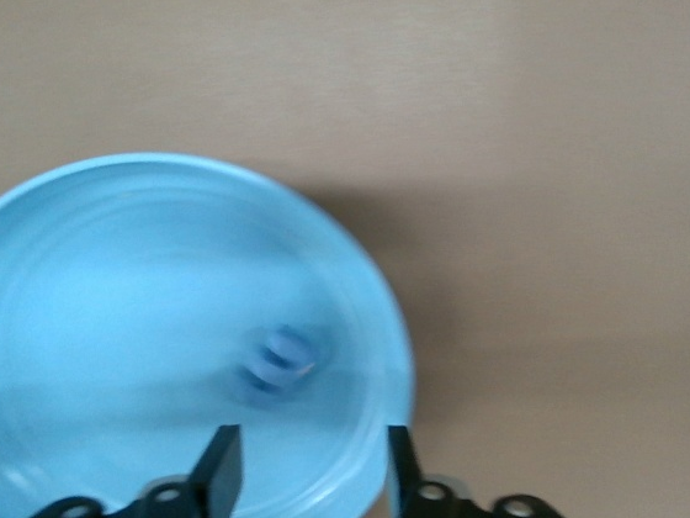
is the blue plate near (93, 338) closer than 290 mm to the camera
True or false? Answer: True
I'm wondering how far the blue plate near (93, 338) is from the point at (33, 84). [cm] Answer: Approximately 10.4 cm
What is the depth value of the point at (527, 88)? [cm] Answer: Approximately 20.0 cm
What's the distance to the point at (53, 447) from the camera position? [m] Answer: Approximately 0.211 m
